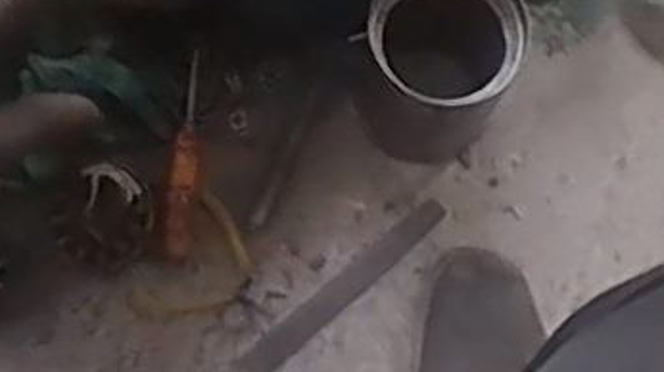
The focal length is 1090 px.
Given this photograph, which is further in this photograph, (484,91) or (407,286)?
(407,286)

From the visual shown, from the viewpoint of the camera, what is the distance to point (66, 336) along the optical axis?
902 millimetres

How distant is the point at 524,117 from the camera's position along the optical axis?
0.963 meters

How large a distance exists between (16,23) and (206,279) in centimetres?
46.5

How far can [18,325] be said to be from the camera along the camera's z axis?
0.902m

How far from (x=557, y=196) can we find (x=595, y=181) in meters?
0.036

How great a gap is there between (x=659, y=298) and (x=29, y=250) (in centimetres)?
60.4

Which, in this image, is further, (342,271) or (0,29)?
(342,271)

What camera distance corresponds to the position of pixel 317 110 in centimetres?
92.9

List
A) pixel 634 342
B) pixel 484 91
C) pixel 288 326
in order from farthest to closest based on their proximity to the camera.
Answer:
pixel 288 326
pixel 484 91
pixel 634 342

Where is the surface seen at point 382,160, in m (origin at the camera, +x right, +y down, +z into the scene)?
(0.043, -0.022, 0.929)

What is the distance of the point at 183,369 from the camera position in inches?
35.21

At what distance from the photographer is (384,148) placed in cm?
92.8

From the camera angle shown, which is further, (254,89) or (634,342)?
(254,89)

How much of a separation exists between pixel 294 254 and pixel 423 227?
4.36 inches

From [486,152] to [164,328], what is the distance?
312 millimetres

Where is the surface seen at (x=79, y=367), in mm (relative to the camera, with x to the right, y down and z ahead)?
(-205, 147, 896)

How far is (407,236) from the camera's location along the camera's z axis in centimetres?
92.1

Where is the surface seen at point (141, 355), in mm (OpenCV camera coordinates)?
(-156, 138, 897)

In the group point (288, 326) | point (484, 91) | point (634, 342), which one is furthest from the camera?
point (288, 326)

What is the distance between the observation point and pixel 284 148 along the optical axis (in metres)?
0.925

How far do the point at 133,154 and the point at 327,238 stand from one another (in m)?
0.181

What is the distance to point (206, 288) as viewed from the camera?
2.991 feet
